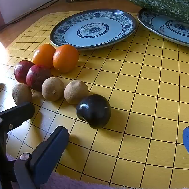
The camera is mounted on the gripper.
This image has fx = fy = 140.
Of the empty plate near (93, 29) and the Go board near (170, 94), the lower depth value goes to the Go board.
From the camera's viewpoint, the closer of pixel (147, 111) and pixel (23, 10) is pixel (147, 111).
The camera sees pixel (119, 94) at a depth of 14 cm.
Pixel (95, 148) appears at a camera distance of 11 cm.
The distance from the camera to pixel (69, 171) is 10 cm.
